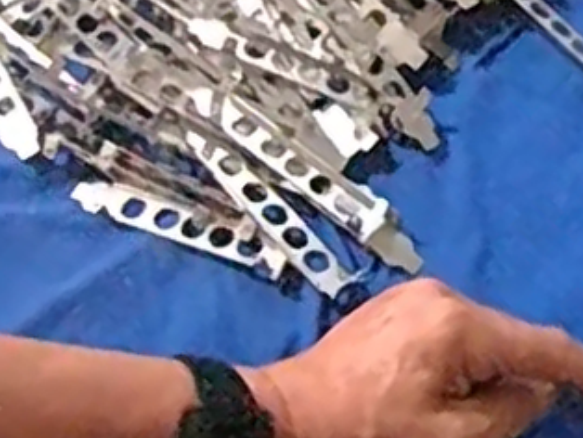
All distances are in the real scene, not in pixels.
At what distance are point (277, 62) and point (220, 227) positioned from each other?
0.09m

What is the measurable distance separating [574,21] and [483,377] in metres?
0.26

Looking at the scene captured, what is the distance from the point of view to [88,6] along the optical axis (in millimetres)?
602

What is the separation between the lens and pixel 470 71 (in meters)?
0.60

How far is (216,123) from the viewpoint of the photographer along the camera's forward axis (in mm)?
556

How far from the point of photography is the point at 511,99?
58.9cm

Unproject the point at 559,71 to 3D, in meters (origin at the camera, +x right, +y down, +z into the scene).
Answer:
(0.141, -0.078, 0.593)

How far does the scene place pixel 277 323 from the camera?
1.693 ft

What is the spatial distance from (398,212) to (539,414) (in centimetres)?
12.9

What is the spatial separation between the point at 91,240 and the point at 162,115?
0.235 ft

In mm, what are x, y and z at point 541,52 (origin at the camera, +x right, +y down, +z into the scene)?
(132, -88, 598)

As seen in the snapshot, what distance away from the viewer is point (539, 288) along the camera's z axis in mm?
533

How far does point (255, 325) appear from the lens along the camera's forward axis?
519 millimetres

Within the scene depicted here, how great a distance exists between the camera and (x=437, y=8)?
0.61 metres

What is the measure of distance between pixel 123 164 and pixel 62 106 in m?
0.05

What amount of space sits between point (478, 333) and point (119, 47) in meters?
0.27

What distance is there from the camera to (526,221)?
55.2cm

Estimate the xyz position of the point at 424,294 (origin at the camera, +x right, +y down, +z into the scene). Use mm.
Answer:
(53, 30, 449)
